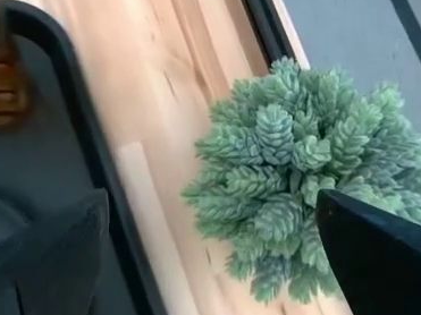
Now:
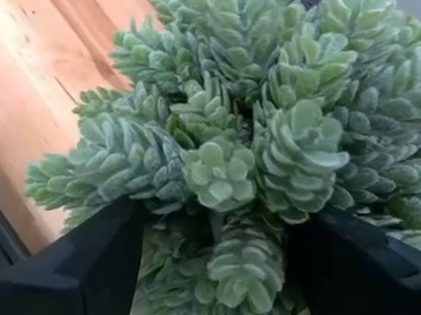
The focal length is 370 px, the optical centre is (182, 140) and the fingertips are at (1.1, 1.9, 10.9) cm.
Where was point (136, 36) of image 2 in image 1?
[282, 81]
